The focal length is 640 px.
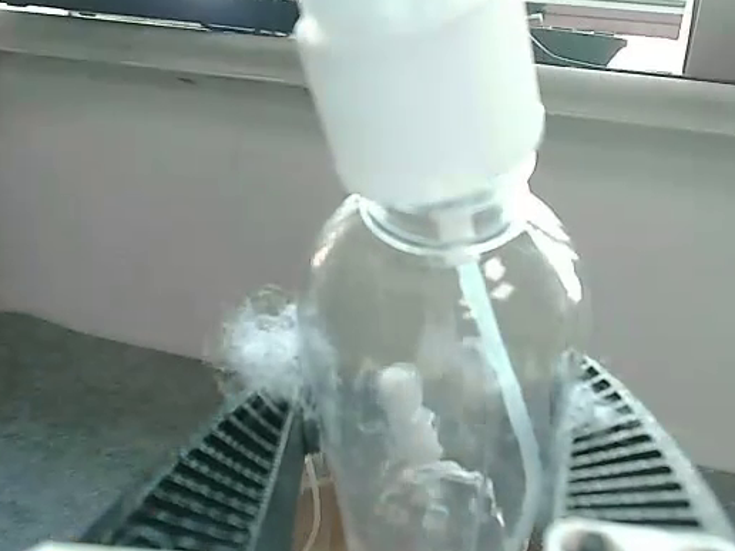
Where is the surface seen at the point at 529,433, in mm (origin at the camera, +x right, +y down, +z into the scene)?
(26, 26, 105)

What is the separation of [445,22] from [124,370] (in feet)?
1.71

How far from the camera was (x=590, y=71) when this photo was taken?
1.267 feet

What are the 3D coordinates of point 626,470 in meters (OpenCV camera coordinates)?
(0.037, 0.028, 0.092)

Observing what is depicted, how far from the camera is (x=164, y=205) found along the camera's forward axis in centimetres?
54.0

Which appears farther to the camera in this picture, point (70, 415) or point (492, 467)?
point (70, 415)

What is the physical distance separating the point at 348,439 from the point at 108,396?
1.419 feet

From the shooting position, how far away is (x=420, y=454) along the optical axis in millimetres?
108

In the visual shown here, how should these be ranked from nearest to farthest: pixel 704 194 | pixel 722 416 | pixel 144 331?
pixel 704 194 < pixel 722 416 < pixel 144 331

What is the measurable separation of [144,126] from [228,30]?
11.7 centimetres

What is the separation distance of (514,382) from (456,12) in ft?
0.19

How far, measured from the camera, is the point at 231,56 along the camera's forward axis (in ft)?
1.51

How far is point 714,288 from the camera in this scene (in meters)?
0.43

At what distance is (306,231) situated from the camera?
0.51 meters

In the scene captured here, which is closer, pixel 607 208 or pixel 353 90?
pixel 353 90

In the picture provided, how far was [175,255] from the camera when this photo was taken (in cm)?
55.1

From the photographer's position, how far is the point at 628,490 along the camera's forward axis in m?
0.09

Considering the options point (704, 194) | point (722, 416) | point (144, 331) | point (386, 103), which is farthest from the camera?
point (144, 331)

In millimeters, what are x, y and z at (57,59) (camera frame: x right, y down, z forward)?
(-255, -178, 530)

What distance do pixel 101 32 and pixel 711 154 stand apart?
44.1 centimetres

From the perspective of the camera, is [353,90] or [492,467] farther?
[492,467]

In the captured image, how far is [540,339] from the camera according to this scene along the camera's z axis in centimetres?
10.1

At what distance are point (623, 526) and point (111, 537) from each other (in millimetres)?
66
